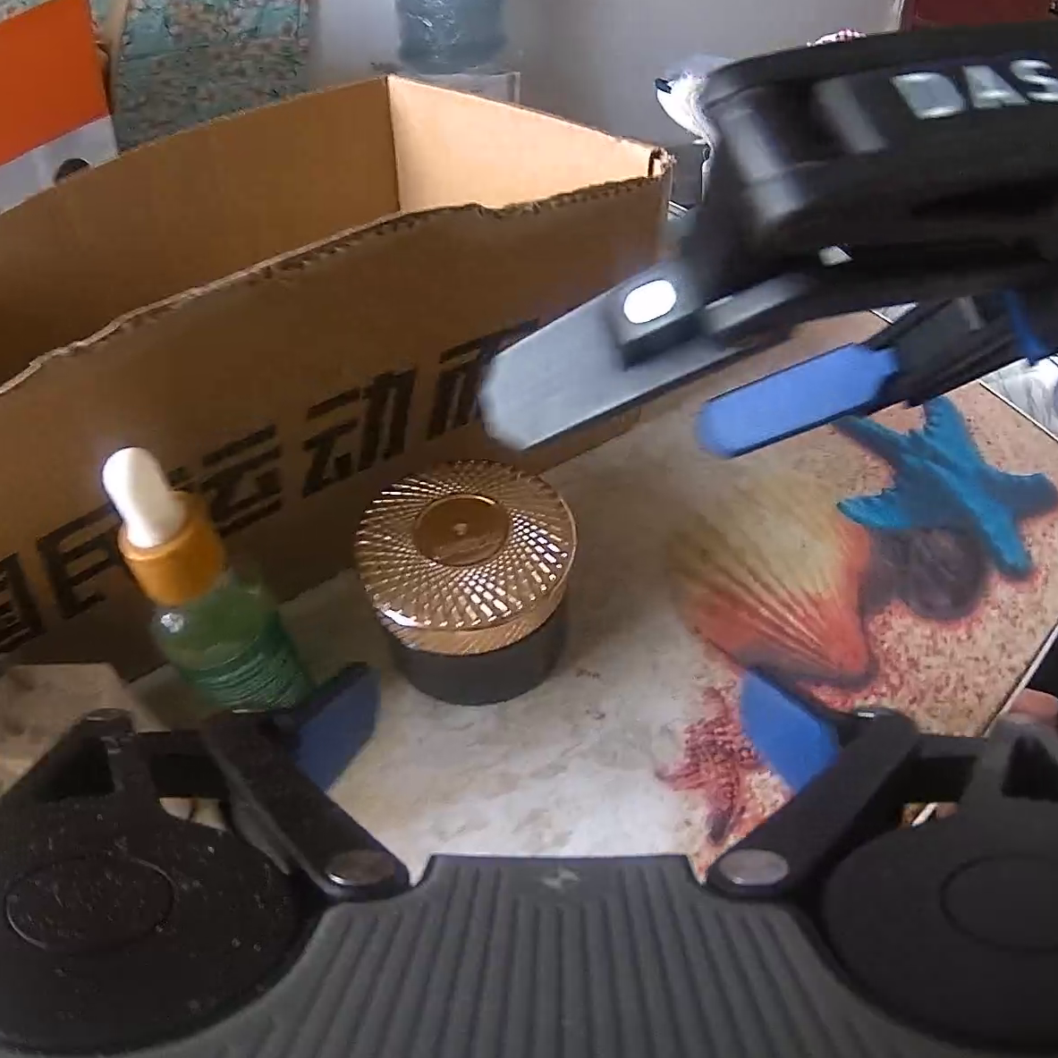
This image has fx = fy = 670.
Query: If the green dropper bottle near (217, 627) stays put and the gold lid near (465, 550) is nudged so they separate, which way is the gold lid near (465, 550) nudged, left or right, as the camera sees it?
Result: Right
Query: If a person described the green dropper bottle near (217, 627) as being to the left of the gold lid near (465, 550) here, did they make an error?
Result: No
